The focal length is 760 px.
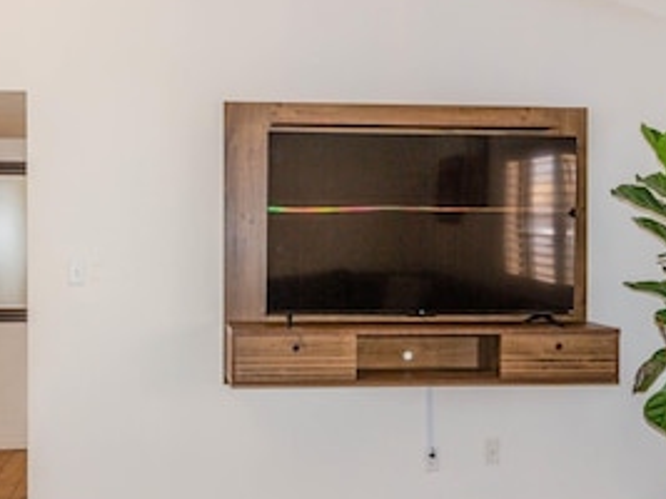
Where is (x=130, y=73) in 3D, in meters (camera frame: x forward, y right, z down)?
(3.27, -0.90, -0.78)

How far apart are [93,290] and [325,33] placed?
5.11 ft

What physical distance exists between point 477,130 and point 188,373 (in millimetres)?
1660

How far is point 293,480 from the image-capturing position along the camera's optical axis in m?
3.46

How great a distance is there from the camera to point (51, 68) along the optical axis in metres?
3.20

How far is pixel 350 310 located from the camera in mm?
3260

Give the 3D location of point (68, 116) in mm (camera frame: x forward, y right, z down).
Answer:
(3212, -1170, -590)

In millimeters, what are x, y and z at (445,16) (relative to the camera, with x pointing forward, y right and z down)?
(3598, 490, -1065)

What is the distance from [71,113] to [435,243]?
5.53 ft

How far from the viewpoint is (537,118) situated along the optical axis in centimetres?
351

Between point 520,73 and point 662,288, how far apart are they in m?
1.16

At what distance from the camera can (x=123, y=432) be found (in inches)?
130

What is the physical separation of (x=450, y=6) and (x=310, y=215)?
3.96ft

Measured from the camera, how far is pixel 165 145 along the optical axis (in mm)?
3316

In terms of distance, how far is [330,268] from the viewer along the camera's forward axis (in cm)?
326

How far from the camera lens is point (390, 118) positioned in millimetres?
3353

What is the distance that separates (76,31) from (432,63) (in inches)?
63.6

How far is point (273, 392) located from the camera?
3.46 m
